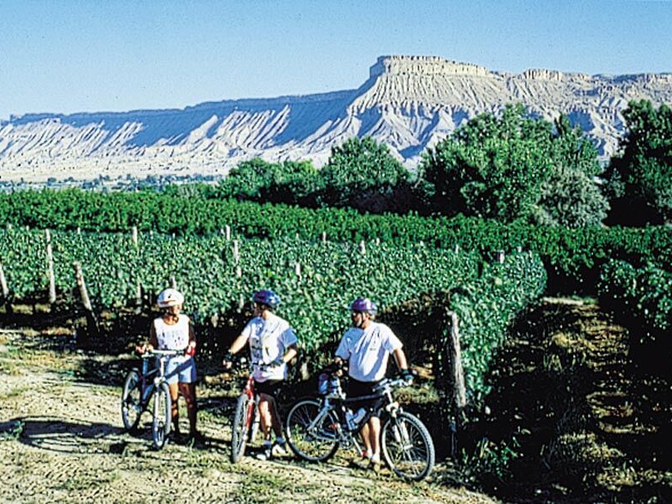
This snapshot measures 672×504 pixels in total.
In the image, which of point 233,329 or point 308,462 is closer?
point 308,462

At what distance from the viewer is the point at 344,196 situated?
48.7 m

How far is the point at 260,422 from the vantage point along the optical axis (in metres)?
7.41

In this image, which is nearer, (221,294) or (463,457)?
(463,457)

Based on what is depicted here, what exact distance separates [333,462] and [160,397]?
184 centimetres

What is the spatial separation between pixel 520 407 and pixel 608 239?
15.2 metres

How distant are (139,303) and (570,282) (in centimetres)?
1325

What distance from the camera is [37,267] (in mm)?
16988

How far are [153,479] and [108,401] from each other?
295 cm

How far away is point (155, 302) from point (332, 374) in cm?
925

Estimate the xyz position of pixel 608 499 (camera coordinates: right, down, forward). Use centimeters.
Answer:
(247, 224, 710)

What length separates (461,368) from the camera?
27.0 feet

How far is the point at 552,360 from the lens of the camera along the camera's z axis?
12147 millimetres

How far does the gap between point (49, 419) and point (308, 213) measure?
89.1 feet

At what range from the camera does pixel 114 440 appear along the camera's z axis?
7.87 m

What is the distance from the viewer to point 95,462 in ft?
23.6

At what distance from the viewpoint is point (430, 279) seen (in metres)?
16.8

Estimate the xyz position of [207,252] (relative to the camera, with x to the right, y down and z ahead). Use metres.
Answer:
(-3.08, 0.00, 18.72)

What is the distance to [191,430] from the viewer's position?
781cm

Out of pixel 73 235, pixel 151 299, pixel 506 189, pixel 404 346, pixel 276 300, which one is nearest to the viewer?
pixel 276 300

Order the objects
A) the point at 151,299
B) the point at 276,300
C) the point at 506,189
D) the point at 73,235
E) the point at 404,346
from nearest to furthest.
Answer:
1. the point at 276,300
2. the point at 404,346
3. the point at 151,299
4. the point at 73,235
5. the point at 506,189

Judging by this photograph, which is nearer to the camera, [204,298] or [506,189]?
[204,298]

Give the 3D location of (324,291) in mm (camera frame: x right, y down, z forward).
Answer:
(-184, 616, 12125)
